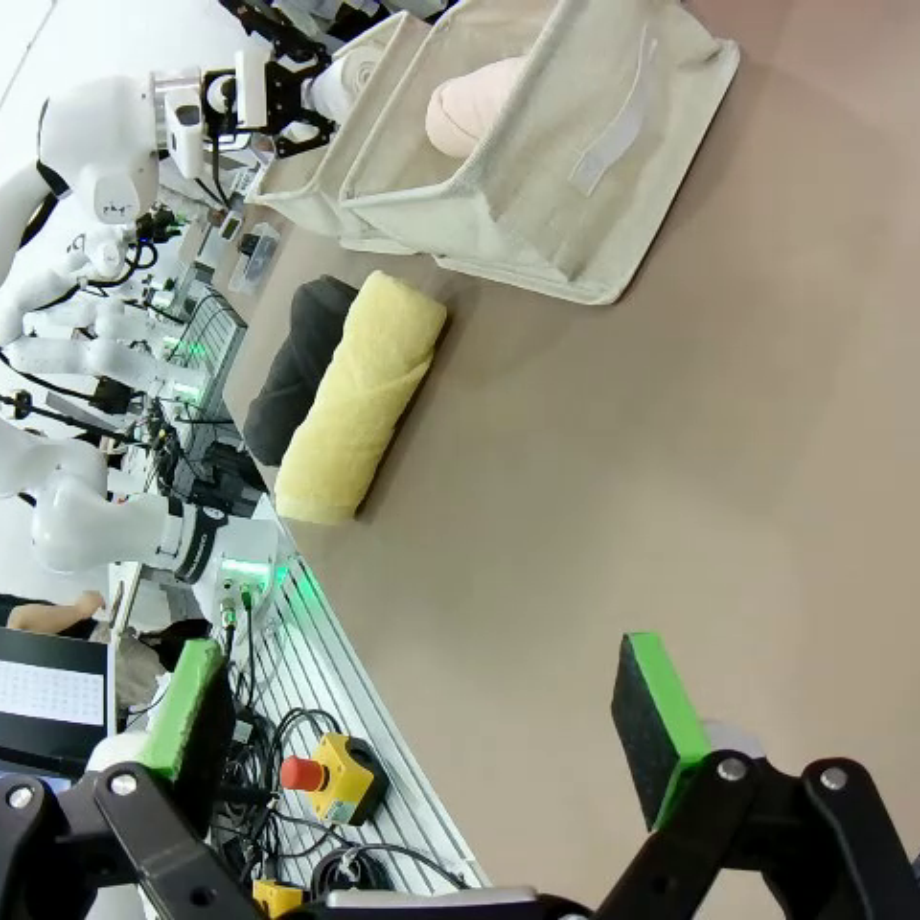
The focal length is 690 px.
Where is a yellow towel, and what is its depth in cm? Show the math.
Position in the image: (382, 359)
Edges: (307, 520), (411, 289)
Size in the image = √((411 − 307)² + (520 − 289)²) = 253 px
Physical size ≈ 21.1 cm
Distance = focal length × physical size ÷ size in the image = 690 × 21.1 ÷ 253 = 57.5 cm
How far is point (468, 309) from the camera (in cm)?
56.6
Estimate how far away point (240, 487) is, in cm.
237.2
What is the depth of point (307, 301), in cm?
69.8
